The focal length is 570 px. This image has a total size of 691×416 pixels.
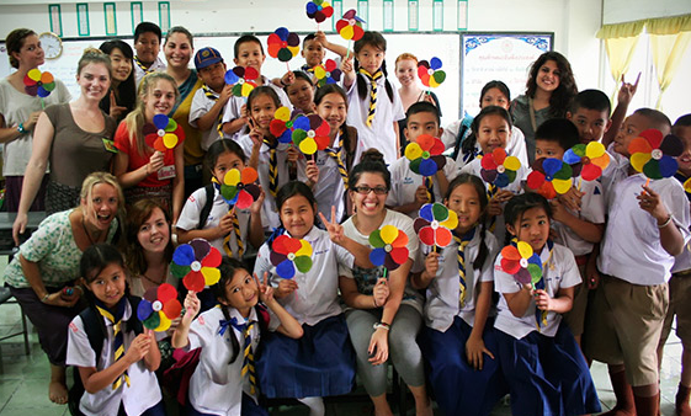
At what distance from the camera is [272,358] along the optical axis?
2.36 meters

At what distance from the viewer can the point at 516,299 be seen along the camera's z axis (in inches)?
91.6

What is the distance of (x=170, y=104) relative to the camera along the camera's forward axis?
9.25 ft

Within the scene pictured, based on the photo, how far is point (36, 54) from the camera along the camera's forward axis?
10.6 ft

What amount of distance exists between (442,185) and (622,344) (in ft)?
3.46

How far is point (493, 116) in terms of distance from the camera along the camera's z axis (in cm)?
277

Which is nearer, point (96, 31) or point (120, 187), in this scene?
point (120, 187)

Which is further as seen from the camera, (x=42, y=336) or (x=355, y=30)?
(x=355, y=30)

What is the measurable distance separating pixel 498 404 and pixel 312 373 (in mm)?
941

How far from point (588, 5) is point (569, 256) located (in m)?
6.08

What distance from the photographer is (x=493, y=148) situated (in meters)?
2.77

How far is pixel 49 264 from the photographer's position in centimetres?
255

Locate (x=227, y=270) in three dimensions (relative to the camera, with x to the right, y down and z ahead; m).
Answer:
(-0.47, 0.25, 2.30)

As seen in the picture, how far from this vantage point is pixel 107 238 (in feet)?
8.38

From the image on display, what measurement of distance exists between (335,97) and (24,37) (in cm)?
173

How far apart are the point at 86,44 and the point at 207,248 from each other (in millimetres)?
5885

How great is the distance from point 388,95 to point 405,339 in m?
1.71

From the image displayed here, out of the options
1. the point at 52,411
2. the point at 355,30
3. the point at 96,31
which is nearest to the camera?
the point at 52,411

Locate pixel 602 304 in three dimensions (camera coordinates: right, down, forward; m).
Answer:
(1.12, 0.42, 2.49)

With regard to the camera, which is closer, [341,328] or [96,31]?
[341,328]

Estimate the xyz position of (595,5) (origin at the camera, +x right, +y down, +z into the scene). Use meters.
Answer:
(3.22, -2.61, 7.36)

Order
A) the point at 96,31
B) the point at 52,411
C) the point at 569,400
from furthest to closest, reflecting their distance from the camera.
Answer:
the point at 96,31 > the point at 52,411 > the point at 569,400

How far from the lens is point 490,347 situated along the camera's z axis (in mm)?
2386
